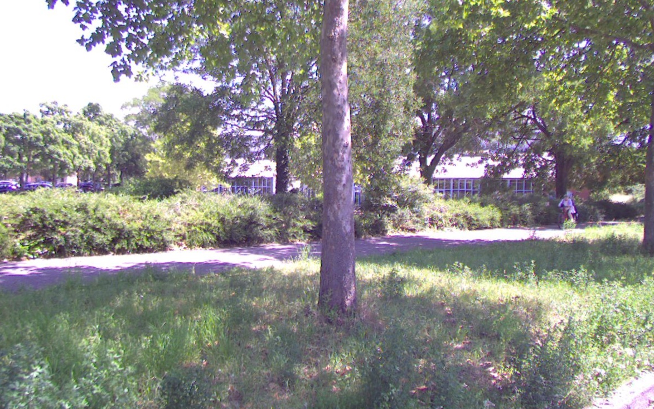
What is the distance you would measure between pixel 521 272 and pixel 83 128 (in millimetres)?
61807

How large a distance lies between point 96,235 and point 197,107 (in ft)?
23.7

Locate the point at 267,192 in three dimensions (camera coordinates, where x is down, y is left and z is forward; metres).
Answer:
(-0.37, 1.92, 17.63)

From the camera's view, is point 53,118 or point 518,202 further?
point 53,118

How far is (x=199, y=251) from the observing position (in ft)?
40.5

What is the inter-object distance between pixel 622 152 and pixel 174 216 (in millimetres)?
40108

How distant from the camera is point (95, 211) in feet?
37.8

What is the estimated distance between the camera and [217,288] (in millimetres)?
7546

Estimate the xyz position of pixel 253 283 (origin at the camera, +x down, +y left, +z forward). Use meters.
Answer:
(1.11, 1.07, 8.00)

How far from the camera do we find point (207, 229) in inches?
535

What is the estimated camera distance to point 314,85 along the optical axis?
1862cm

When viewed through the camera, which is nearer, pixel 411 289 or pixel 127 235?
pixel 411 289

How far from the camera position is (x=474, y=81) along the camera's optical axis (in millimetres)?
17495

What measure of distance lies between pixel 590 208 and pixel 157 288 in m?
30.2

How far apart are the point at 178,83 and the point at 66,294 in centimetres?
1685

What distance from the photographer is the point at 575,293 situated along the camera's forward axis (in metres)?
7.64

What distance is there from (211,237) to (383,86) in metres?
6.95

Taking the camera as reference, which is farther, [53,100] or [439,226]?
[53,100]

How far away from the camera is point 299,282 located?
26.6 ft

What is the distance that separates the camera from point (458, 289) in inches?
315

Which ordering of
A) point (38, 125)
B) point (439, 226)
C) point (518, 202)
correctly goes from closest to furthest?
1. point (439, 226)
2. point (518, 202)
3. point (38, 125)

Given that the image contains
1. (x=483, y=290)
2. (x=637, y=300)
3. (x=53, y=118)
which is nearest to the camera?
(x=637, y=300)

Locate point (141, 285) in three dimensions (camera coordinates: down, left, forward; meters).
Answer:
(1.06, 2.51, 7.32)
